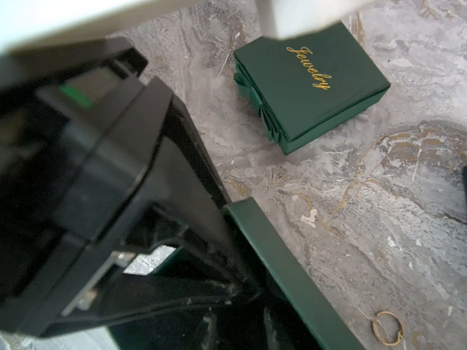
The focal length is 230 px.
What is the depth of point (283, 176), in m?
0.192
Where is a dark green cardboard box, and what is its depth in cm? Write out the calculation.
Pixel: (311, 80)
Opposite edges: (255, 106), (360, 45)
Size in the image = sqrt((360 - 255)^2 + (106 - 45)^2) = 121 px
Physical size ≈ 9.2 cm
Distance from the camera = focal length * physical size / size in the image = 230 * 9.2 / 121 = 17.5 cm
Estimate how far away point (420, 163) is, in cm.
18.6
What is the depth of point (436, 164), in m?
0.185
